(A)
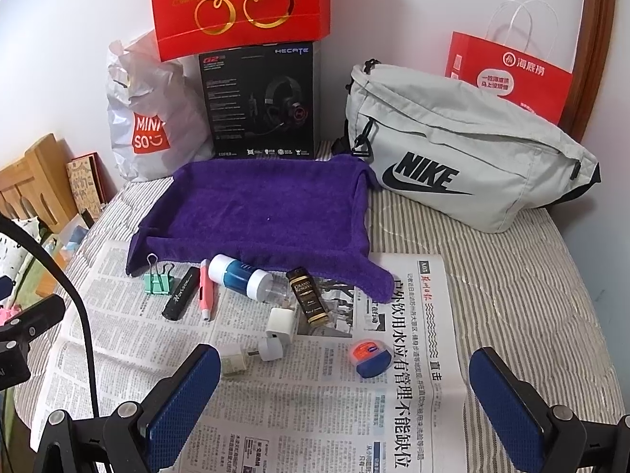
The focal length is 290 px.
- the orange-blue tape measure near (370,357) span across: 3.8 cm
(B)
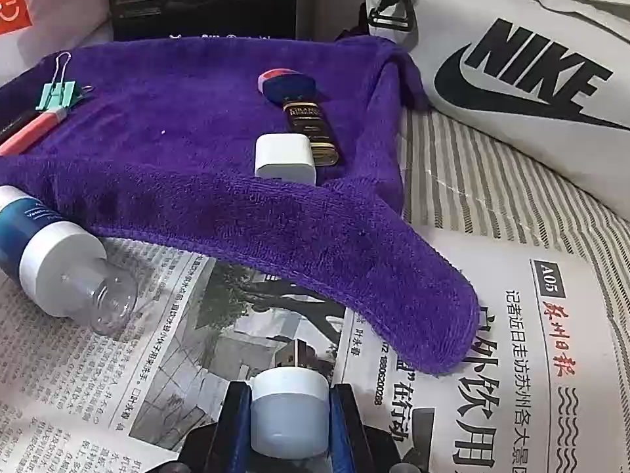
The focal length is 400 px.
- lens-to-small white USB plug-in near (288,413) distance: 10.6 cm
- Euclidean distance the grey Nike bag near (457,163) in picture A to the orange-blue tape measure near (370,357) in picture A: 28.7 cm
